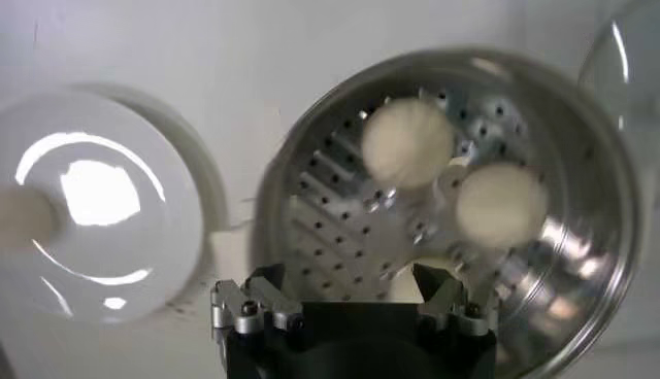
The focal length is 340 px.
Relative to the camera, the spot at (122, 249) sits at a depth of 19 in.
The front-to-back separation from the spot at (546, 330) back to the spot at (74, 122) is 5 in.
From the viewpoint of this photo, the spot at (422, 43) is 17 in away.
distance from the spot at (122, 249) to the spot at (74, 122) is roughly 7 in
